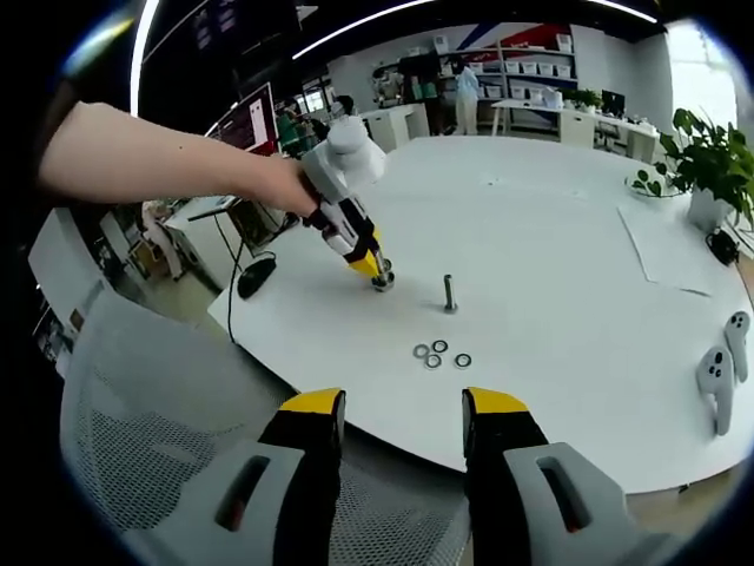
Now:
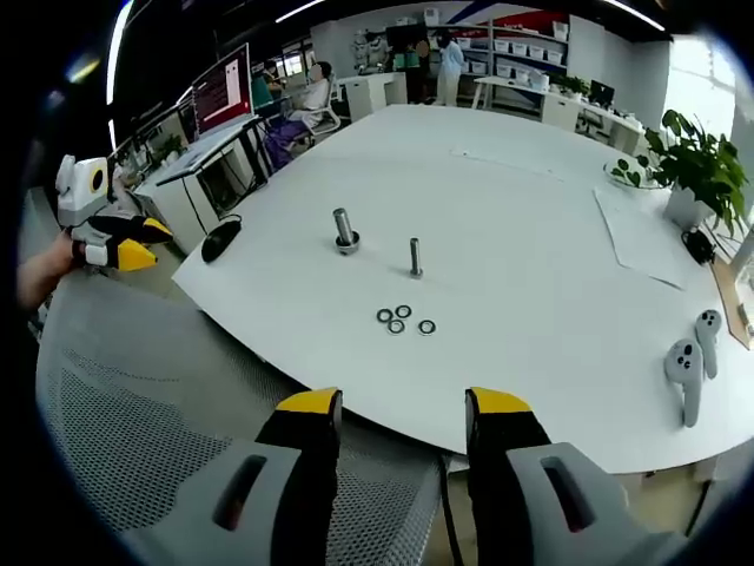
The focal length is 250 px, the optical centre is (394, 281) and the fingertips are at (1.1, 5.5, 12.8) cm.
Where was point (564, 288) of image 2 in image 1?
[594, 310]
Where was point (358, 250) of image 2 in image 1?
[393, 288]
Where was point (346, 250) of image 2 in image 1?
[382, 289]
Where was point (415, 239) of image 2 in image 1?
[449, 276]
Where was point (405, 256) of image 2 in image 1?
[440, 292]
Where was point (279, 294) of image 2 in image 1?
[317, 331]
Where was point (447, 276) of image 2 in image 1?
[480, 309]
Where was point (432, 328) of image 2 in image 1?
[468, 361]
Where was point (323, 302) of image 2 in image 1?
[360, 339]
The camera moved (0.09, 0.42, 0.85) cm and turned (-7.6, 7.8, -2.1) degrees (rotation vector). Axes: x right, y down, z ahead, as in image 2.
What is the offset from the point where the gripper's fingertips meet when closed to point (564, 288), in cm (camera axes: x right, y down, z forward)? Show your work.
In image 1: (594, 310)
Lens distortion: too large to triangulate
Depth by eye ≈ 27.7 cm
Right of the camera ≈ 22.8 cm
Down from the camera ≈ 0.9 cm
From the fingertips = (right, down, depth) − fingertips = (22.8, 0.9, 27.7) − (1.1, 5.5, 12.8) = (21.7, -4.6, 14.9) cm
Between the fingers? no
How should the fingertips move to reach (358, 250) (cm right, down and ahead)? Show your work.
In image 1: (393, 288)
Lens distortion: small
Corrected for the turn = (393, 288) rotated by (7.6, -7.8, 2.1) degrees = (359, 254)
Disparity in y = 254 − 250 = 4 px, too small to triangulate
Depth by eye ≈ 35.8 cm
Right of the camera = (x − centre x) × depth / focal length = (358 − 394) × 35.8 / 250 = -5.2 cm
Down from the camera = (y − centre y) × depth / focal length = (250 − 281) × 35.8 / 250 = -4.4 cm
From the fingertips = (right, down, depth) − fingertips = (-5.2, -4.4, 35.8) − (1.1, 5.5, 12.8) = (-6.3, -9.9, 23.0) cm
Between the fingers? no
